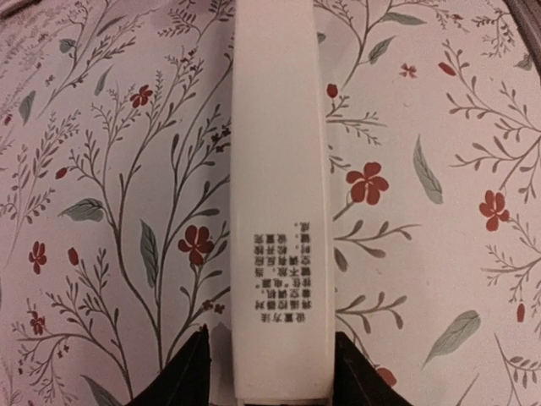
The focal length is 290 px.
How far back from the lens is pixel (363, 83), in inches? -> ~5.0 in
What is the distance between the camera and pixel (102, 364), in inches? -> ~3.9 in
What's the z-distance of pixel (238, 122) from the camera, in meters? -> ~0.086 m
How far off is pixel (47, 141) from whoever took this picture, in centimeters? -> ~14.1 cm
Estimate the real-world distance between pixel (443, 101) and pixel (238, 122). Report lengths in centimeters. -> ~10.6 cm
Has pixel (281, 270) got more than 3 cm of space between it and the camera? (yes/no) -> Yes
